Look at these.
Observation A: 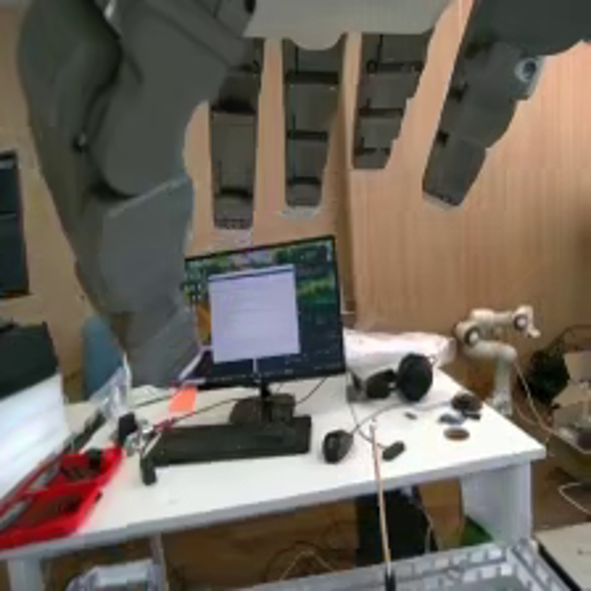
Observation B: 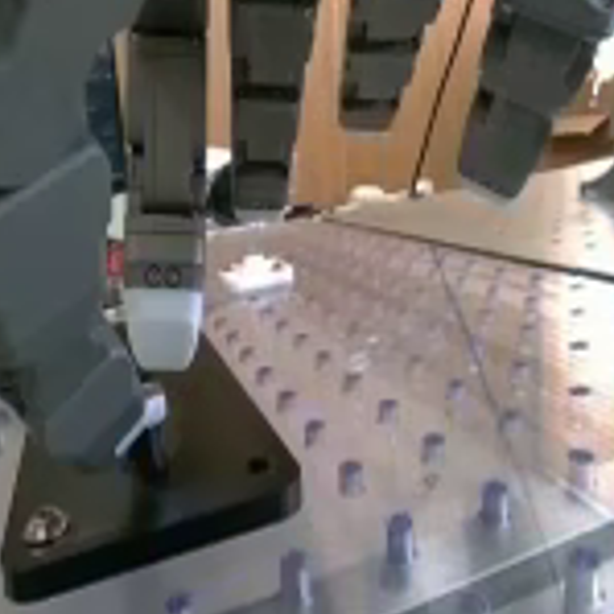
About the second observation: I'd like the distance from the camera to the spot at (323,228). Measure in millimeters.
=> 517 millimeters
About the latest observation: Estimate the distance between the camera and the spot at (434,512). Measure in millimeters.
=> 129 millimeters
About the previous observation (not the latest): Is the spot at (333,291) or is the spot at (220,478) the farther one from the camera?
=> the spot at (333,291)
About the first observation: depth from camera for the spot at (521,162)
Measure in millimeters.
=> 2750 millimeters
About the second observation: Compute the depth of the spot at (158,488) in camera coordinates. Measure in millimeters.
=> 133 millimeters
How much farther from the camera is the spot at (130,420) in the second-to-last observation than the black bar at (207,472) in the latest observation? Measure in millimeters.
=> 962 millimeters
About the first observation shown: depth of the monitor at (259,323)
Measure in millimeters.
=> 1124 millimeters
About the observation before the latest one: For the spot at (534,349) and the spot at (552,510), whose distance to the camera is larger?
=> the spot at (534,349)
